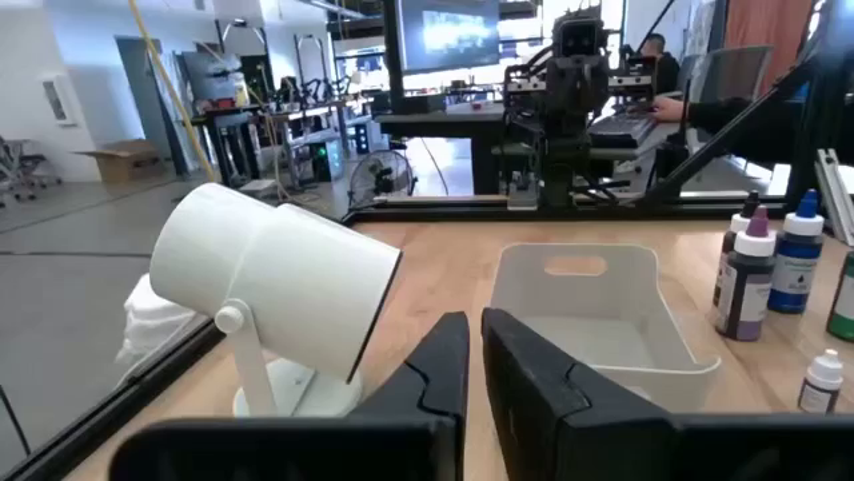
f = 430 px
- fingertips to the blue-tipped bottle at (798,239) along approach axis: 27.9 centimetres
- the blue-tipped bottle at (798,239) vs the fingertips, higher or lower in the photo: higher
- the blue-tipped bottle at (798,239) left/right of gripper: right
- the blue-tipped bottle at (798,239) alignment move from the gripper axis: 33.0 centimetres right, 7.5 centimetres down
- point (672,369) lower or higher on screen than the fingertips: lower
